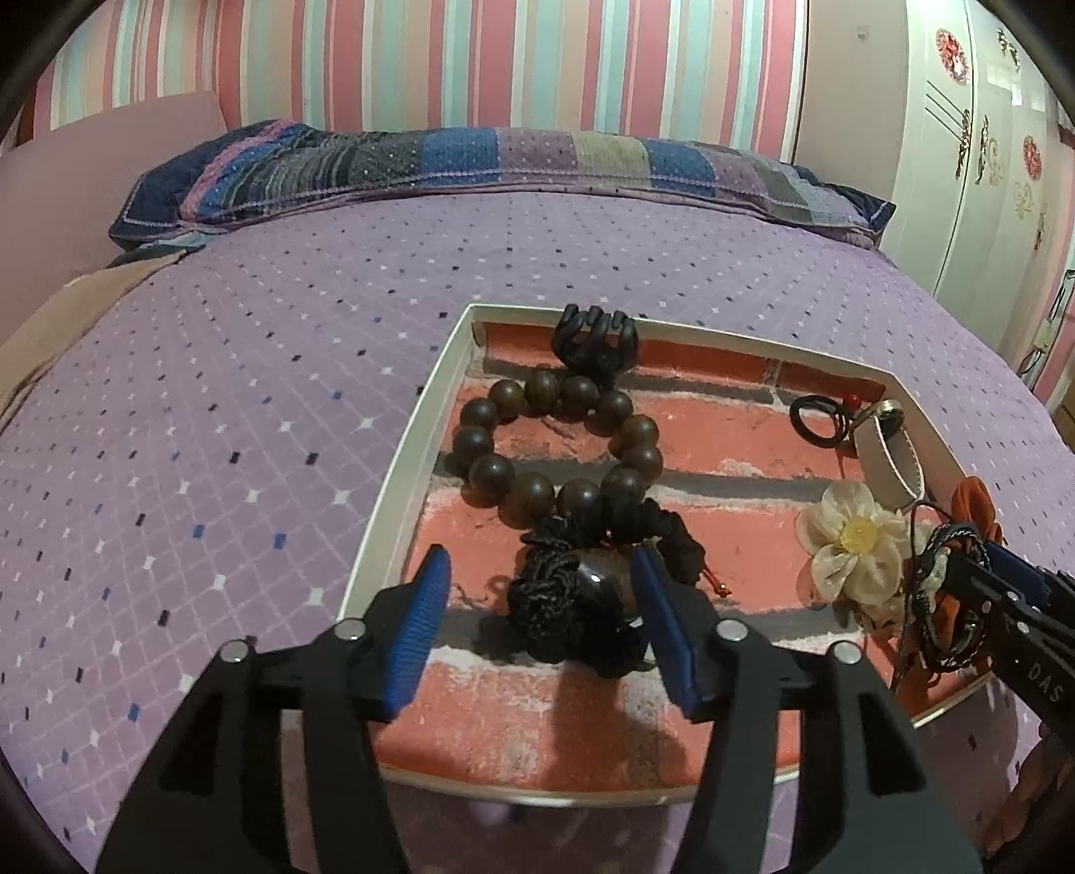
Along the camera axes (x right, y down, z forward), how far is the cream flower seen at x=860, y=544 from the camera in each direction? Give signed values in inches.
(5.9, 1.9, 5.7)
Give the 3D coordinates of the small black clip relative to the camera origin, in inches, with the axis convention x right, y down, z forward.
(1.1, -1.8, 8.6)
